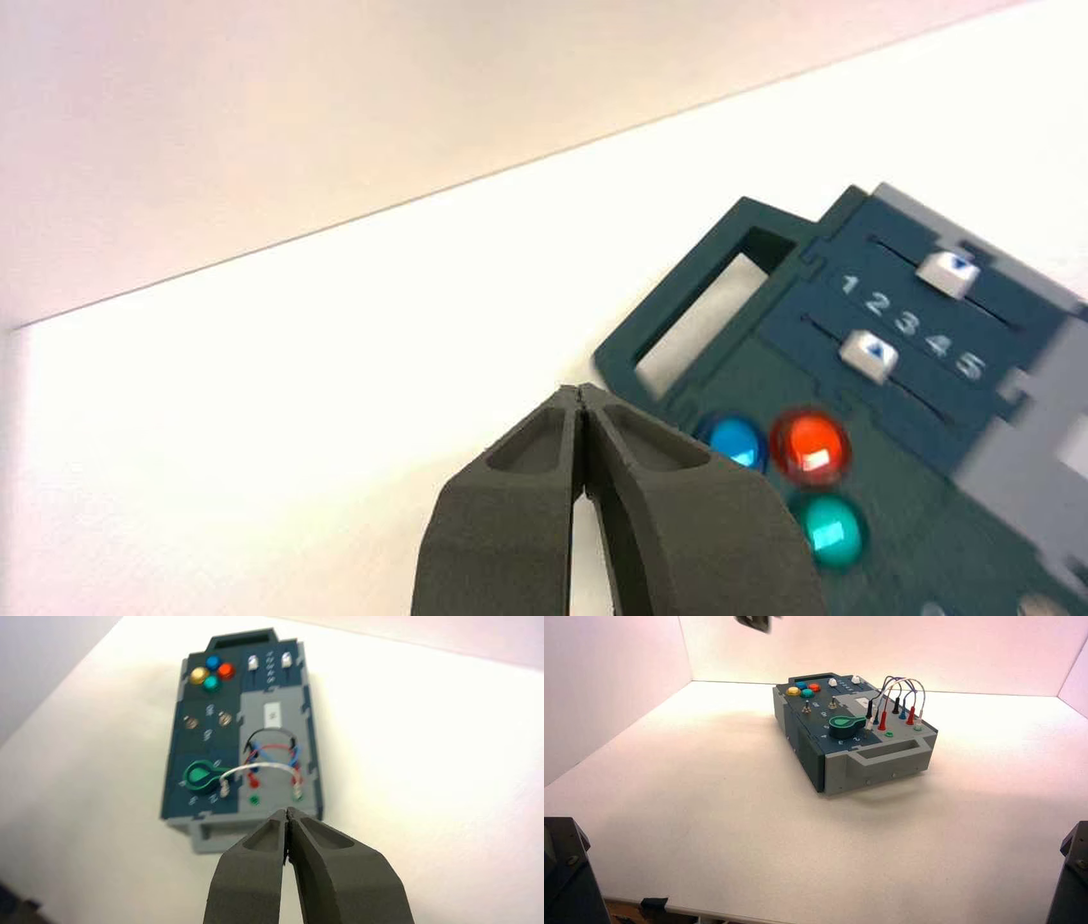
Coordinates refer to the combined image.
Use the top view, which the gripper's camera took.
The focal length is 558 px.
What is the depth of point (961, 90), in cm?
42.6
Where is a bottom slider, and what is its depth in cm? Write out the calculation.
Position in the image: (868, 353)
Edges: (847, 340), (892, 370)
Apparent size = √((892 − 847)² + (370 − 340)²) = 54 px
Physical size ≈ 2.4 cm
Depth = focal length × physical size / apparent size = 558 × 2.4 / 54 = 24.8 cm
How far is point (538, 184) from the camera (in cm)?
43.3
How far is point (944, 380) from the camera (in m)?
0.257
